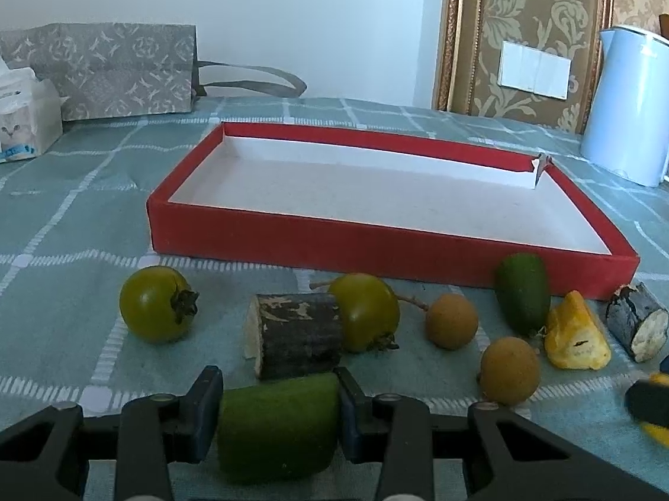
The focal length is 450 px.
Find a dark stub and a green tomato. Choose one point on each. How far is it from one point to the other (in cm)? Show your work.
Dark stub: at (293, 334), depth ≈ 16.6 cm
Green tomato: at (157, 312), depth ≈ 18.2 cm
Difference across the image ≈ 5.7 cm
Depth difference = 18.2 − 16.6 = 1.6 cm
Distance = √(difference across the image² + depth difference²) = √(5.7² + 1.6²) = 5.9 cm
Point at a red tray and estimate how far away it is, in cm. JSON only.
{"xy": [389, 247], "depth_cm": 23.3}
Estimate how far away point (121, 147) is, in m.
0.431
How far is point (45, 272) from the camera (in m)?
0.239
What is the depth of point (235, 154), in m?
0.397
